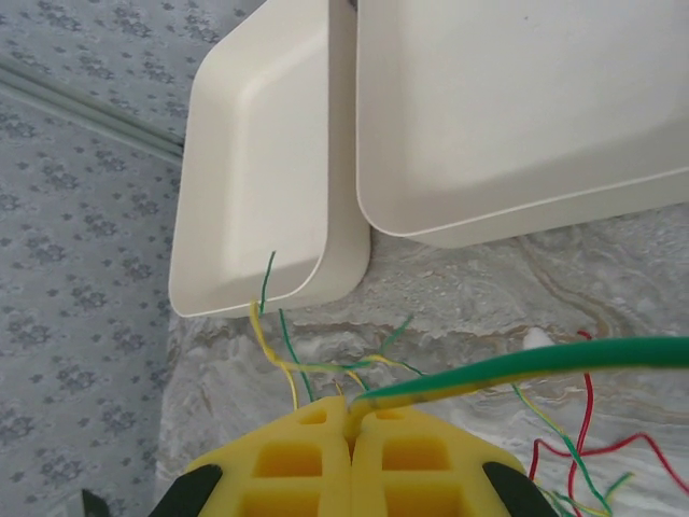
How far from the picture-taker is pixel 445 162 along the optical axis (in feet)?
1.214

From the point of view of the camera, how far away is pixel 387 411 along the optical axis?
0.081 metres

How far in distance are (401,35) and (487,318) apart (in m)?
0.291

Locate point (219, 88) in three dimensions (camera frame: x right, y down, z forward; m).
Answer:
(-0.178, -0.239, 0.586)

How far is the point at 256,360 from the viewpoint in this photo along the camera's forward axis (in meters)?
0.483

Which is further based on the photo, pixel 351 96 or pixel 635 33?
pixel 351 96

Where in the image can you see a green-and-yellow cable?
[538,364]

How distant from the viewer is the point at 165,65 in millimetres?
608

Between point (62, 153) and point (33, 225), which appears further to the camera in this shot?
point (62, 153)

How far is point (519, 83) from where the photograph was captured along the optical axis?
339mm

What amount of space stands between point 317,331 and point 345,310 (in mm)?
42

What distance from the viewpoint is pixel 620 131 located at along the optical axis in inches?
11.15

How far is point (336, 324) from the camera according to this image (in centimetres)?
41.7

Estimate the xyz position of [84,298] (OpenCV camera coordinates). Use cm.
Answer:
(-38.5, 5.9, 61.5)

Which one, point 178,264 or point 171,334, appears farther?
point 171,334

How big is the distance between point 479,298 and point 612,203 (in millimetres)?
119

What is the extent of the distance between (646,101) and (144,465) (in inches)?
29.08

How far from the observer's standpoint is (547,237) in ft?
0.996
